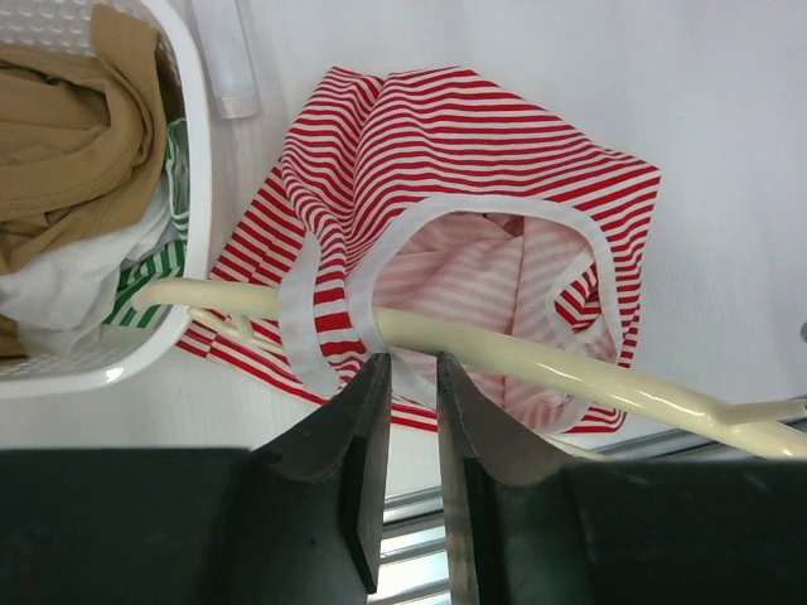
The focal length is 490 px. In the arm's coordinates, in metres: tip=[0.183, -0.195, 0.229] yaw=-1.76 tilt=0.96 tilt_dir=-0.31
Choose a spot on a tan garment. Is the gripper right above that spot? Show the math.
Tan garment: at (82, 119)
Going straight down, the gripper lands at: (407, 364)
Offset right in the image ≈ -0.175 m
Offset up in the image ≈ 0.142 m
Image right, in the arm's axes = (cos(yaw), sin(yaw)) = (cos(-1.76), sin(-1.76)) = (-0.188, -0.982)
Image up, in the arm's axes = (-sin(yaw), cos(yaw)) = (0.982, -0.188)
Move = offset right × image right + offset up × image up = -0.175 × (-0.188, -0.982) + 0.142 × (0.982, -0.188) = (0.172, 0.145) m
Target = tip + move = (0.183, -0.195) + (0.172, 0.145) = (0.355, -0.050) m
Length of the move = √(0.172² + 0.145²) = 0.225 m
Lined up (within 0.02 m)? 0.225 ≥ 0.02, so no
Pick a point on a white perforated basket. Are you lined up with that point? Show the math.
White perforated basket: at (54, 24)
Going straight down, the gripper lands at: (407, 364)
Offset right in the image ≈ -0.194 m
Offset up in the image ≈ 0.201 m
Image right, in the arm's axes = (cos(yaw), sin(yaw)) = (cos(-1.76), sin(-1.76)) = (-0.188, -0.982)
Image up, in the arm's axes = (-sin(yaw), cos(yaw)) = (0.982, -0.188)
Move = offset right × image right + offset up × image up = -0.194 × (-0.188, -0.982) + 0.201 × (0.982, -0.188) = (0.234, 0.153) m
Target = tip + move = (0.183, -0.195) + (0.234, 0.153) = (0.417, -0.042) m
Length of the move = √(0.234² + 0.153²) = 0.280 m
Lined up (within 0.02 m)? 0.280 ≥ 0.02, so no
